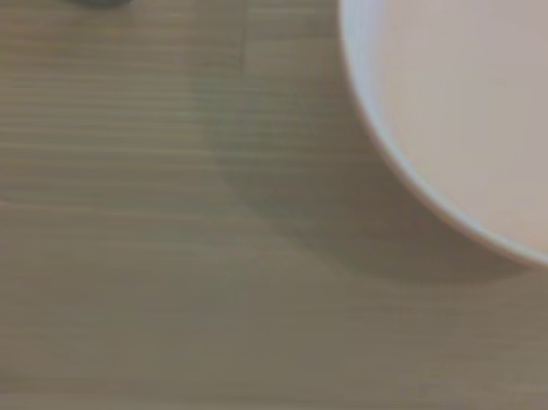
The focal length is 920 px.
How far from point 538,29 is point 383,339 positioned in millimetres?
97

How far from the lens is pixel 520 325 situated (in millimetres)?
251

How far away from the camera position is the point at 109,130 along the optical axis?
0.849 feet

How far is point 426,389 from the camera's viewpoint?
24.7 cm

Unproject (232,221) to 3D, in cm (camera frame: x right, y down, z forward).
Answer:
(-1.2, 0.5, 25.5)

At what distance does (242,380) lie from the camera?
245 millimetres

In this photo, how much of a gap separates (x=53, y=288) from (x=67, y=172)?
0.109 ft

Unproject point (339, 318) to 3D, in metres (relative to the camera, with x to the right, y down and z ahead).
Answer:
(0.018, 0.031, 0.250)

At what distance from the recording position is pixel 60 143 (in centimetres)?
25.8

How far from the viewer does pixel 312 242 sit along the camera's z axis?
254 mm

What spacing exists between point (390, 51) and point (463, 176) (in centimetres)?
4.0

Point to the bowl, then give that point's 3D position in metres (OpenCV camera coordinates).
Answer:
[532, 75], at (0.070, -0.035, 0.263)

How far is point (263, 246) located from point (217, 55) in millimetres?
57

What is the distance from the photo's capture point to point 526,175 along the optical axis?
25.7cm

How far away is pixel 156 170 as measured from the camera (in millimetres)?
257
